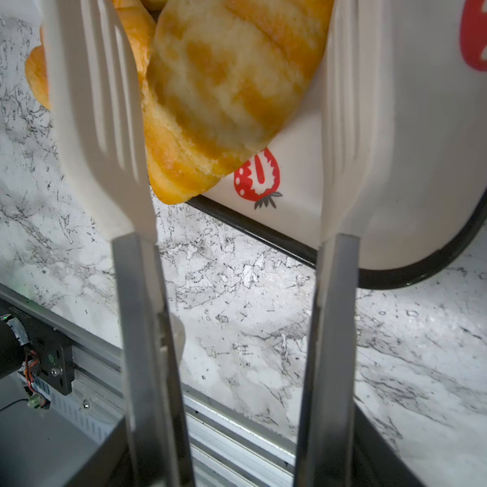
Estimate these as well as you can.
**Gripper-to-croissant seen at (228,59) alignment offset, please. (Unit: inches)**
Left by 0.5in and up by 3.8in

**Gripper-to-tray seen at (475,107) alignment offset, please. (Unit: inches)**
Right by 3.5in and up by 3.2in

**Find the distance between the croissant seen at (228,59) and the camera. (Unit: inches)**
Approx. 4.2in

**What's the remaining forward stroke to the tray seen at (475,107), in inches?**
Approx. 2.5in

